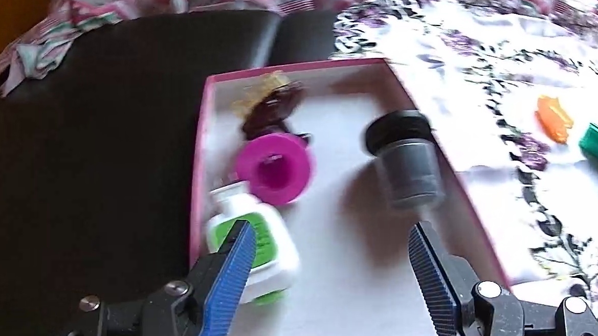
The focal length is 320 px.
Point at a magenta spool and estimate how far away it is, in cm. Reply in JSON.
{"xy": [277, 170], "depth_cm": 22.5}
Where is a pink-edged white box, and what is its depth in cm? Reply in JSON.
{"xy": [334, 323], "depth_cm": 17.4}
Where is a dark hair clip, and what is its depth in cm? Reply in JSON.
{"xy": [271, 108], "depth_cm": 23.2}
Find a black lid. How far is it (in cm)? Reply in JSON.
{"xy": [398, 128], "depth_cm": 22.5}
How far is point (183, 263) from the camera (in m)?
0.20
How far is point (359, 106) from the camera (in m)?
0.31
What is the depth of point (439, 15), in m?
0.49
